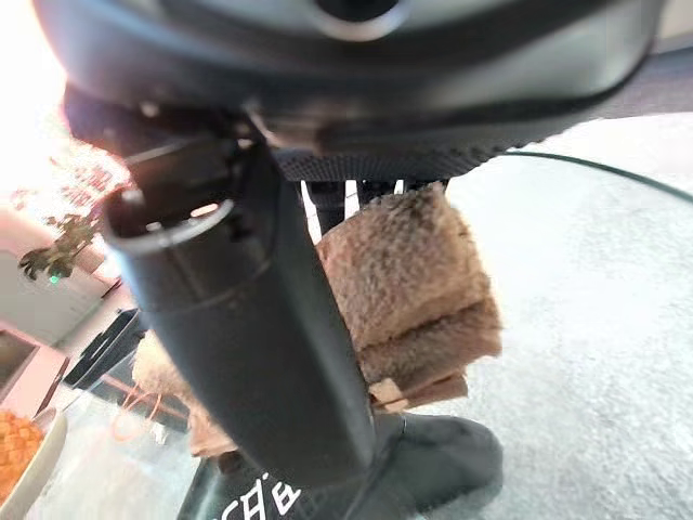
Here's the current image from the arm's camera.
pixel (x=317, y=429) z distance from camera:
7cm
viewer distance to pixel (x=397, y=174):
8cm
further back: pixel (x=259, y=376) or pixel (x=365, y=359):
pixel (x=365, y=359)
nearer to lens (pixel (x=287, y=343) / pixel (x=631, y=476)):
pixel (x=287, y=343)
